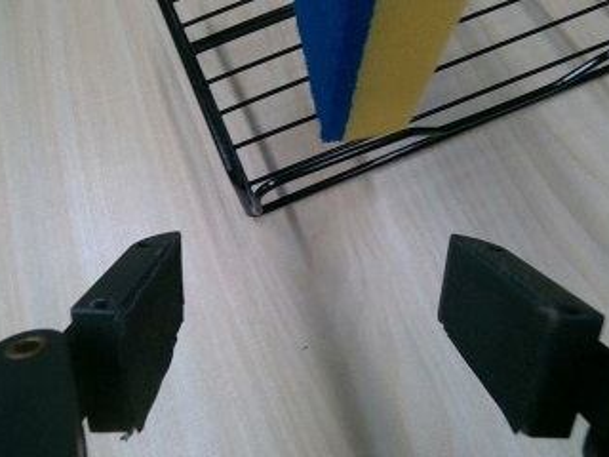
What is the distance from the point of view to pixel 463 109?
0.691 ft

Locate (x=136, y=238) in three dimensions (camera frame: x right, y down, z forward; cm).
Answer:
(-8.1, 0.5, 19.2)

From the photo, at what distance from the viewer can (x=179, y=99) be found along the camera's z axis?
216 millimetres

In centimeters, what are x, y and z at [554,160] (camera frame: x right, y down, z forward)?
(11.5, -3.1, 20.1)

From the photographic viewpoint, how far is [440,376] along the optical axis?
172 mm

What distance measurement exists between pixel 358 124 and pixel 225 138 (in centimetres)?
5.2

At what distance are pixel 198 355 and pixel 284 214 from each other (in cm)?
7.4

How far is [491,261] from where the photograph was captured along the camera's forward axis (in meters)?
0.086

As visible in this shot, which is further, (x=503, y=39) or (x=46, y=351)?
(x=503, y=39)

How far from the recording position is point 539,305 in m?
0.072

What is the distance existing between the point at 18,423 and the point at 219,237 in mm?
145

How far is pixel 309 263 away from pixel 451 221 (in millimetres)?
67

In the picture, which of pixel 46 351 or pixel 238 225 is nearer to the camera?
pixel 46 351

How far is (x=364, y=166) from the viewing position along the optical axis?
0.651 feet

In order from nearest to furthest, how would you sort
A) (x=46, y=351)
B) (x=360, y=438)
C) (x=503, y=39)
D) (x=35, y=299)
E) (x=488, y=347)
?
1. (x=46, y=351)
2. (x=488, y=347)
3. (x=360, y=438)
4. (x=35, y=299)
5. (x=503, y=39)

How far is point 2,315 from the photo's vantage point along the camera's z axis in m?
0.182

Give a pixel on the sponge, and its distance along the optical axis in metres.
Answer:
(377,63), 0.122 metres

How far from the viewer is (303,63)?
220mm
